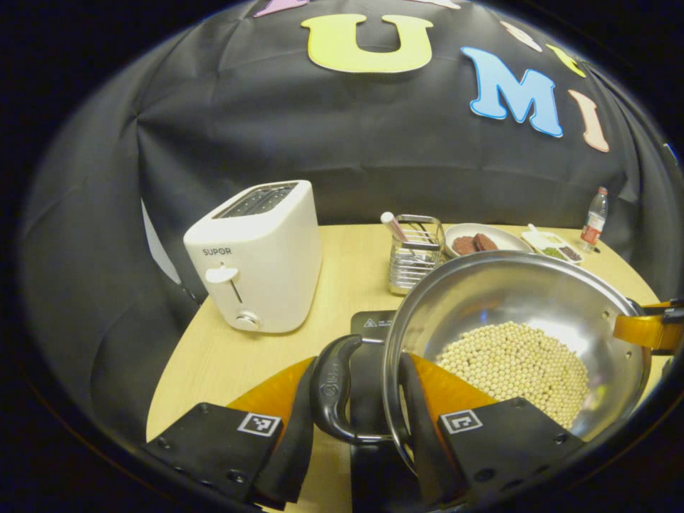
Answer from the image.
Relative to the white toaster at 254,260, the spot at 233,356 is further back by 34 mm.
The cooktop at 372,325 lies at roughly 241 mm from the camera.
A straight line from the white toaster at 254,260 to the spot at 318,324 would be 147 mm long.
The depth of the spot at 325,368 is 110 mm.
